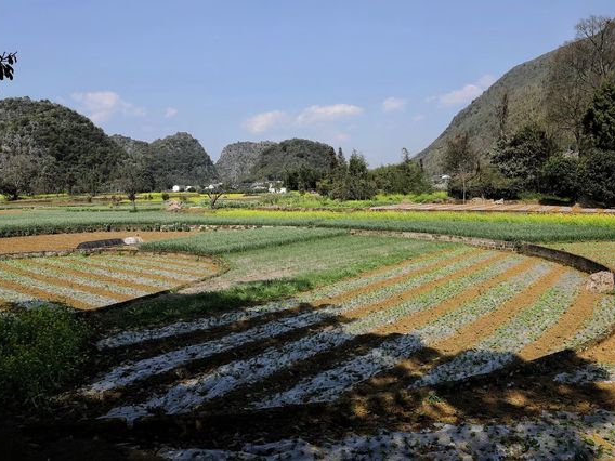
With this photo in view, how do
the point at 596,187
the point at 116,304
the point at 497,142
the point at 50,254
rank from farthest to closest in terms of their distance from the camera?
1. the point at 497,142
2. the point at 596,187
3. the point at 50,254
4. the point at 116,304

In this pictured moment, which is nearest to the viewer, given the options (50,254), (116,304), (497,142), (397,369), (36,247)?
(397,369)

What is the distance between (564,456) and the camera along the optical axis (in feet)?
19.8

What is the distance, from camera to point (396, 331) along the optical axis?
41.7 feet

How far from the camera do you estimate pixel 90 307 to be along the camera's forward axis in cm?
1612

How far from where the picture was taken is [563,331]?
1255 centimetres

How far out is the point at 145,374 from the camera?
9.68 metres

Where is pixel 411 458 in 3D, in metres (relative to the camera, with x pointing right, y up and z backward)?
(1.36, -2.97, -6.01)

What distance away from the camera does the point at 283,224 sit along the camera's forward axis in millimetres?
44900

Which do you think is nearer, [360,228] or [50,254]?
[50,254]

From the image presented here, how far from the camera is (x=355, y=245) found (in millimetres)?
31662

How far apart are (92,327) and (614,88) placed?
183 ft

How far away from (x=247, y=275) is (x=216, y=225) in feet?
82.4

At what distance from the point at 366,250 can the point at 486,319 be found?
596 inches

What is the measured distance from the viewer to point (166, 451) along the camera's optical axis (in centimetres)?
607

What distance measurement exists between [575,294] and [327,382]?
39.2 feet

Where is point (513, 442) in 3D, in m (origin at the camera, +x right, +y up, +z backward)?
(2.85, -2.93, -6.40)

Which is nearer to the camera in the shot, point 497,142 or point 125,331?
point 125,331

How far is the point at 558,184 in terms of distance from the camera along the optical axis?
5227 centimetres

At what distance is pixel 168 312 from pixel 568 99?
65.7 metres

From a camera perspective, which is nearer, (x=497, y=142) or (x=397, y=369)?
(x=397, y=369)

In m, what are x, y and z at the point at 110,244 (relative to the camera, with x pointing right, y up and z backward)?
(-13.88, -0.96, -32.15)

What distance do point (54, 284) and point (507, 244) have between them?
24.9 metres
